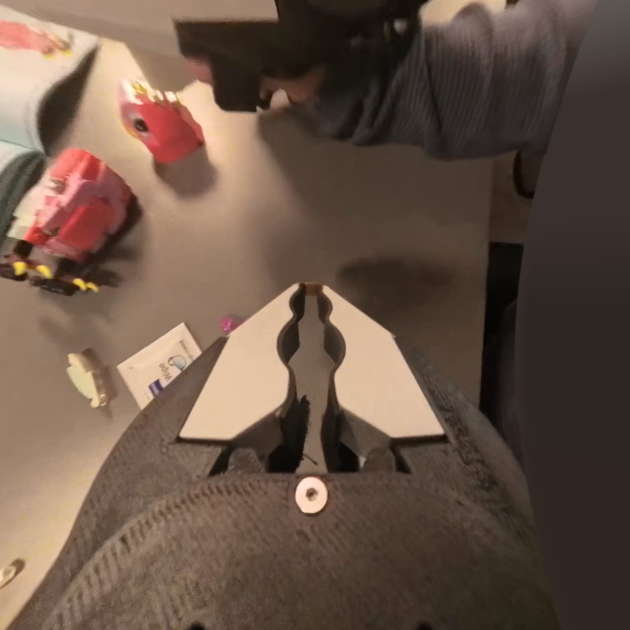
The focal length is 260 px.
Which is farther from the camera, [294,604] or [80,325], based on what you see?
[80,325]

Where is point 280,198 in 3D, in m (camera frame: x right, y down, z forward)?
(-0.026, -0.087, 0.199)

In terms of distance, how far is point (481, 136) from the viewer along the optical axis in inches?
7.04

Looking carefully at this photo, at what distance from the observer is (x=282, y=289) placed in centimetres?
18.7

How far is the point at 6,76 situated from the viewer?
0.195 metres

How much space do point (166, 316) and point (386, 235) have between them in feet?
0.546

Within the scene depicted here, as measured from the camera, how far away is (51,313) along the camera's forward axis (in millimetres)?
181

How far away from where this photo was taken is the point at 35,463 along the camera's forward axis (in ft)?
0.541

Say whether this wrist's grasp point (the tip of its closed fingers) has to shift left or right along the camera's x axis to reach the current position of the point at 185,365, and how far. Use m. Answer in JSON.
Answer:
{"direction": "left", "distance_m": 0.086}

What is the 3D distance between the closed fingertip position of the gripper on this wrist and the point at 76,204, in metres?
0.155

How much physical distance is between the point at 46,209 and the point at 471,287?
276 mm

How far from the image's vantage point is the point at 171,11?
96mm

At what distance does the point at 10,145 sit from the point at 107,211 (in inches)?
4.01

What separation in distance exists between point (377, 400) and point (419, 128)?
192 mm

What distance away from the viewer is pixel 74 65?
20.7 cm

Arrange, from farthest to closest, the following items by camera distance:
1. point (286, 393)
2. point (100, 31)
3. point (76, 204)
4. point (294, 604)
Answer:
point (76, 204)
point (100, 31)
point (286, 393)
point (294, 604)

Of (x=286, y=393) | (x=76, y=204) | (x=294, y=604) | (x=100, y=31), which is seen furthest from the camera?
(x=76, y=204)

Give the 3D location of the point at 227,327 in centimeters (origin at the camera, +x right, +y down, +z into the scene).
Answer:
(-5.8, 0.8, 17.6)

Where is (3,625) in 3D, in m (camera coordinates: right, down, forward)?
(-0.178, 0.177, 0.151)

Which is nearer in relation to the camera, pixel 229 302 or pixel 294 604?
pixel 294 604

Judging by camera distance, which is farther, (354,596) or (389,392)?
(389,392)

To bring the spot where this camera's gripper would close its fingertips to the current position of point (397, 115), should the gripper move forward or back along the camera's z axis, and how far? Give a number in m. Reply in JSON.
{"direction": "forward", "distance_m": 0.023}

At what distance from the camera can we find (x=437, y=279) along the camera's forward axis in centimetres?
18.9

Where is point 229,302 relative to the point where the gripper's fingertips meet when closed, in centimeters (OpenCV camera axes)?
(-6.0, 0.6, 3.2)

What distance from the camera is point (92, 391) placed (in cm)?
16.5

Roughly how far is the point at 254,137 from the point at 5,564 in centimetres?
32.1

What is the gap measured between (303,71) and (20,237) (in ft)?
0.600
